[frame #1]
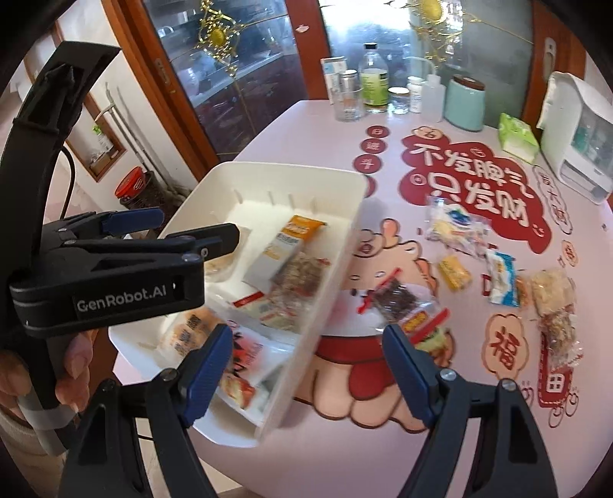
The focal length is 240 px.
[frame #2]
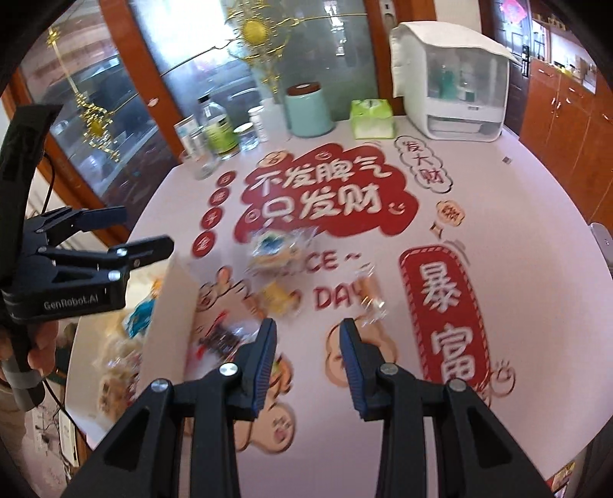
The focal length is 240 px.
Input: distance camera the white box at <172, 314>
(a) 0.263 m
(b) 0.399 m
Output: (a)
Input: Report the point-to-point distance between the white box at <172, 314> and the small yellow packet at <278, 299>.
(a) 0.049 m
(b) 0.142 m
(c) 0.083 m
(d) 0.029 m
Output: (b)
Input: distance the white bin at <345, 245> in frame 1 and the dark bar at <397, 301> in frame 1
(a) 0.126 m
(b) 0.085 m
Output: (b)
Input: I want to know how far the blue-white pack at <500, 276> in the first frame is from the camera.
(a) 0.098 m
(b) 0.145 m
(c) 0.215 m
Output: (c)
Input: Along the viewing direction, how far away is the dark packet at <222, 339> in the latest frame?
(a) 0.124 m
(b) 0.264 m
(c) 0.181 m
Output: (b)
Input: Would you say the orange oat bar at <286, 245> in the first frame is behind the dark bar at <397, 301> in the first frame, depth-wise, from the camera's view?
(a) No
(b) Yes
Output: (b)
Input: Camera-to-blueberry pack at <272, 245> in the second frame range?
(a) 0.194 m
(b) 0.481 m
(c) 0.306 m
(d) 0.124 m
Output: (c)
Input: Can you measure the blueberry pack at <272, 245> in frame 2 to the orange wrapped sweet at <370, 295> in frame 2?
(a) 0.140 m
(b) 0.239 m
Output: (a)
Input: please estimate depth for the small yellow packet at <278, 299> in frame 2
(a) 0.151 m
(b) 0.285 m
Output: (b)
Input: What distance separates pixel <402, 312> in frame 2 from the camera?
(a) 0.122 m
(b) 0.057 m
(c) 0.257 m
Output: (c)
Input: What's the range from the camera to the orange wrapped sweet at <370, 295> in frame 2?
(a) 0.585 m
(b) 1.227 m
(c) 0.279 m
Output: (c)
